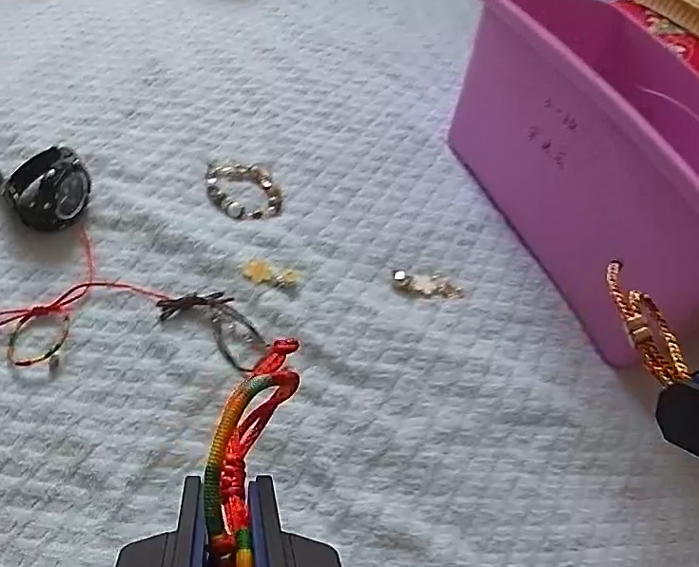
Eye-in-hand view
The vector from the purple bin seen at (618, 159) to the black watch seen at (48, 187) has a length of 422 millimetres.
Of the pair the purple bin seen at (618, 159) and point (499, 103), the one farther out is point (499, 103).
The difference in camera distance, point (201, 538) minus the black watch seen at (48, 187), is -290 millimetres.
